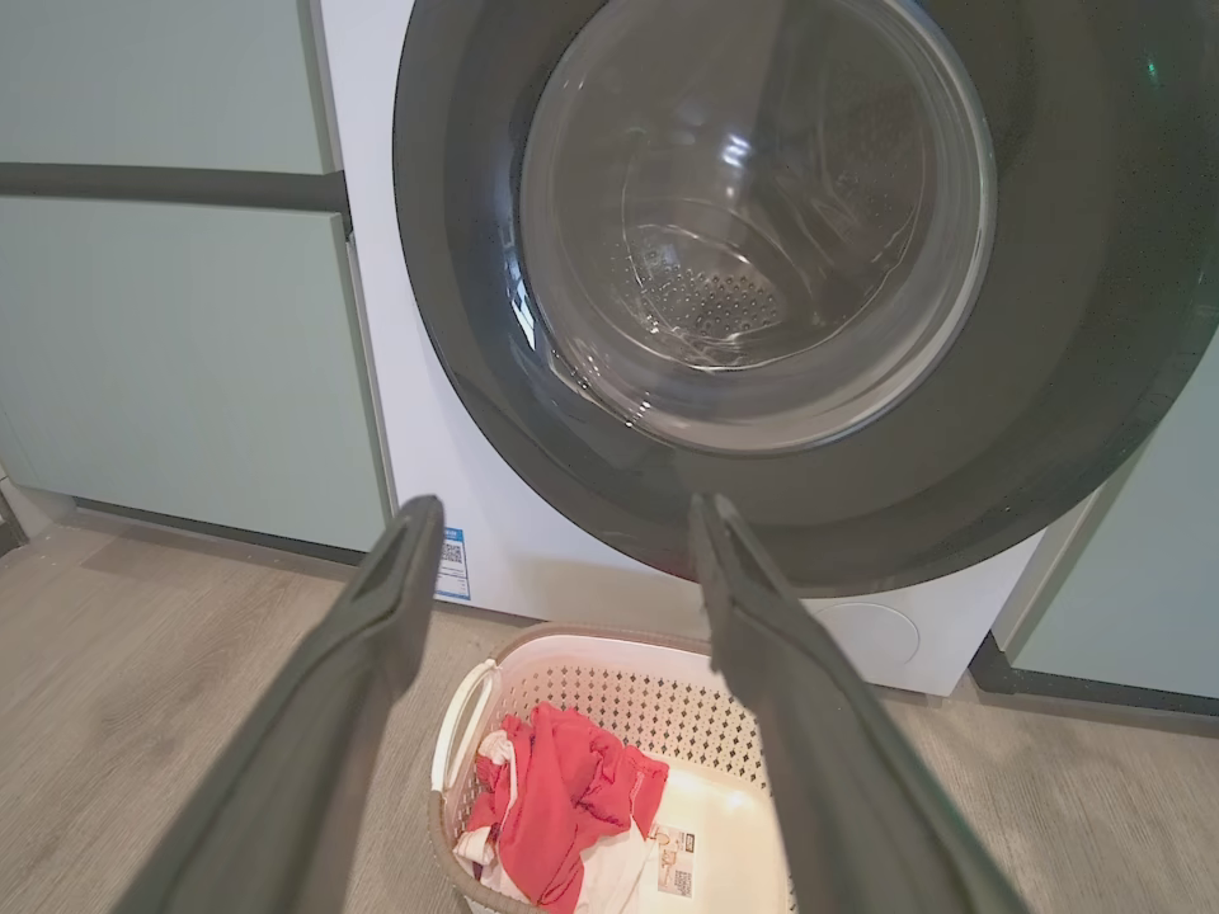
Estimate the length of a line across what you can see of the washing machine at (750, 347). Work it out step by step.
Physical span ≈ 60.1 cm
Endpoints: (366, 347), (1203, 347)
Span in pixels = 1203 − 366 = 837 px
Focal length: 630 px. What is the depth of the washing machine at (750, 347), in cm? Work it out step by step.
Depth = focal length × physical span / span in pixels = 630 × 60.1 / 837 = 45.2 cm
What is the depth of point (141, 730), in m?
0.63
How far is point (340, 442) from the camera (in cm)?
64.4
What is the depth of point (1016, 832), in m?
0.55
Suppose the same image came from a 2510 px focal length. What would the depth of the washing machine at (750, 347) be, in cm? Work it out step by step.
Depth = focal length × physical span / span in pixels = 2510 × 60.1 / 837 = 180.2 cm
